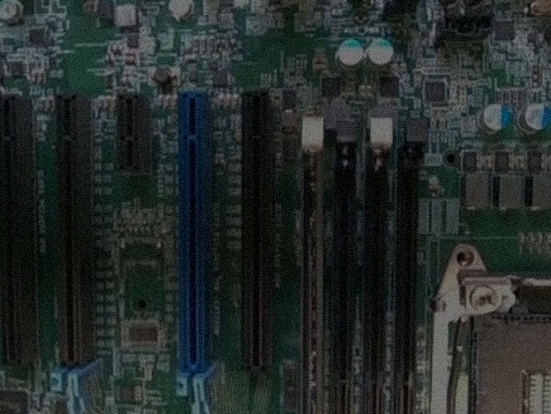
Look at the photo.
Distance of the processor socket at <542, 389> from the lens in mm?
approx. 190 millimeters

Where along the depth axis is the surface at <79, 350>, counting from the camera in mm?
approx. 192 millimeters

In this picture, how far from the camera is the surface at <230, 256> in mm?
approx. 197 millimeters

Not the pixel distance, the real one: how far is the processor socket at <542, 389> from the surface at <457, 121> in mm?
approx. 93 millimeters

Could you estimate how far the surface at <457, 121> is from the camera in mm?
approx. 192 millimeters

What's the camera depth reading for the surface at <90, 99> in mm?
approx. 199 millimeters

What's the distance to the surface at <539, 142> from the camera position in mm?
approx. 190 millimeters

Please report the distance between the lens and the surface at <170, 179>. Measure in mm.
approx. 198 millimeters

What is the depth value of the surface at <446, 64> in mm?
approx. 192 millimeters

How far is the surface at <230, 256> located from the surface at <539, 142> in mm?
approx. 108 millimeters

